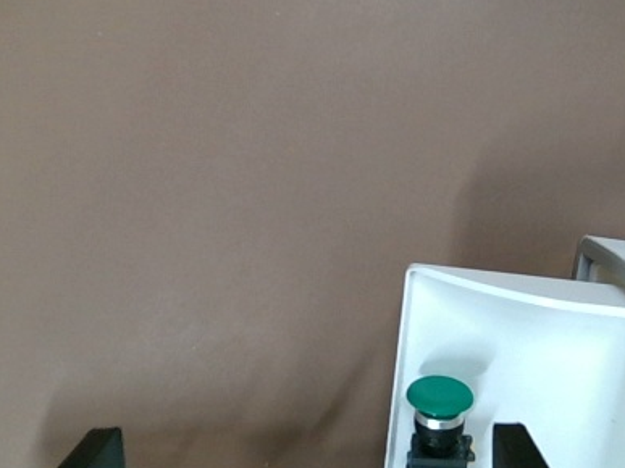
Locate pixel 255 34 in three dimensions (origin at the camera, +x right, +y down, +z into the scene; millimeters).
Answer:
(-39, -139, 432)

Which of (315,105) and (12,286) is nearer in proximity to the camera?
(315,105)

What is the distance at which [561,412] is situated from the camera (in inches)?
15.49

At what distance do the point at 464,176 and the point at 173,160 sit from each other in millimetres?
209

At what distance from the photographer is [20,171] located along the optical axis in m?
0.479

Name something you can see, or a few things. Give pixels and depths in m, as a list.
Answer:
- button [441, 441]: 0.360 m

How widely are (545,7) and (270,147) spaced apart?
21.0cm

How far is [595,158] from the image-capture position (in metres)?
0.415

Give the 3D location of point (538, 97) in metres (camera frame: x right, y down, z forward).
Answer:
(0.153, -0.093, 0.412)

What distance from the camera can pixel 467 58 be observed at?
0.414 meters

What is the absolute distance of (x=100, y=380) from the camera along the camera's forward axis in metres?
0.508

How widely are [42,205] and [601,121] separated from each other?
1.344 feet

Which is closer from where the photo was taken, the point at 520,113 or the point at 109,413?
the point at 520,113

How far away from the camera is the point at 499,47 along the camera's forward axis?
1.341 ft

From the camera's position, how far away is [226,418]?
19.66 inches

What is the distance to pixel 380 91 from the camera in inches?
16.82

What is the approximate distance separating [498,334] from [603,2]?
0.228 meters

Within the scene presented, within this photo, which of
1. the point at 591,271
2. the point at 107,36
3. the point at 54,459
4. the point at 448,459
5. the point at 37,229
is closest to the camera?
the point at 448,459
